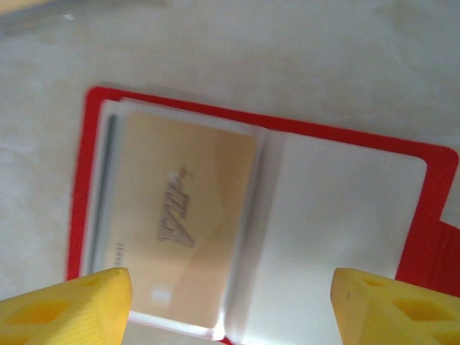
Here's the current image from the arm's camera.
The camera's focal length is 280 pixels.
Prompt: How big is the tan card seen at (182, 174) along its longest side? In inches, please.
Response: It measures roughly 3.3 in.

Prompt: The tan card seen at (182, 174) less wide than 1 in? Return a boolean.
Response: false

